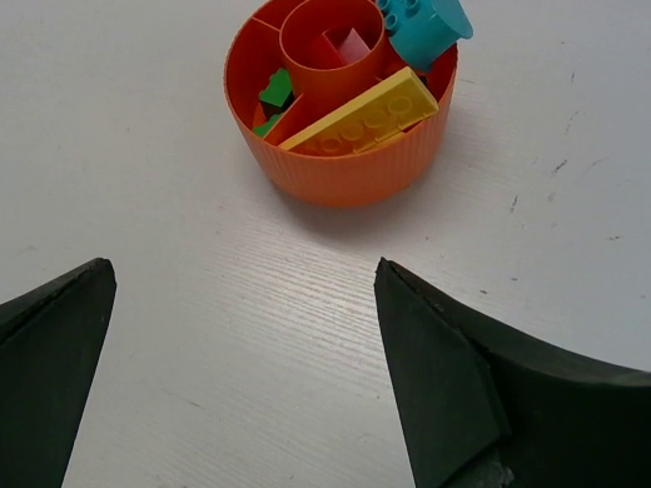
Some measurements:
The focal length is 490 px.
In gripper-forward terms, how far away is the lego near <427, 21> from the tips (meters)?
approximately 0.173 m
Does the lego near <427, 21> appear on the left or right relative to the tool tip?
right
how far ahead along the gripper direction is the orange bowl near <357, 179>
In meters, please.
approximately 0.133 m
Which way should the end effector shift to line up with the orange bowl near <357, 179>, left or right?
right
